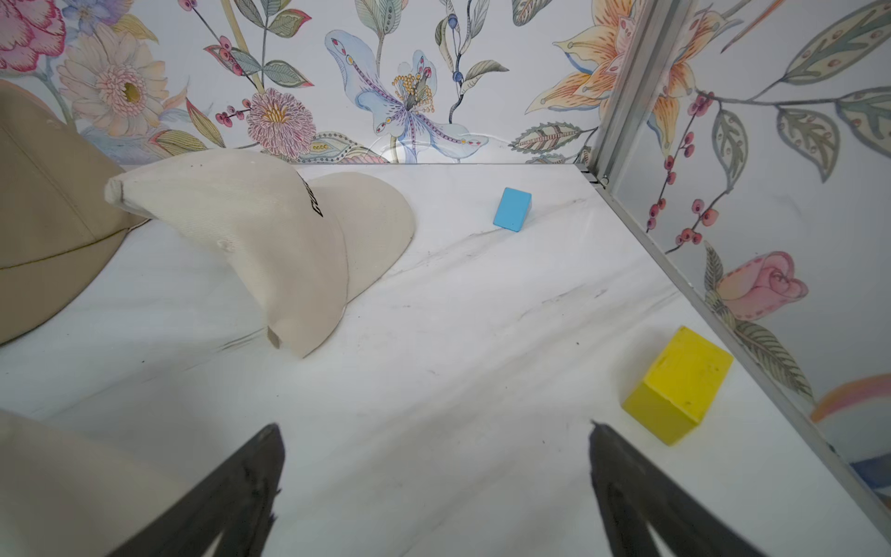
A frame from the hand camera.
Q1. If the yellow block near 669,401 were in the middle of the frame, which direction, right or left, would the camera turn to put the blue block near 515,200 there instead?
A1. left

Q2. Compared with the cream baseball cap near 311,240, does the blue block near 515,200 need the focus ring turned more toward infinity?
A2. yes

Q3. Turned a quarter turn counterclockwise, would the yellow block near 669,401 sit above the blue block near 515,200 in the picture?
A3. yes

Q4. If a grayscale depth render shows close things white and distant things black, which would be blacker, the blue block near 515,200 or the cream baseball cap near 311,240?
A4. the blue block

Q5. In a top-to-bottom list of what's in the photo, would the blue block near 515,200 be placed ahead of the yellow block near 669,401?
A5. yes

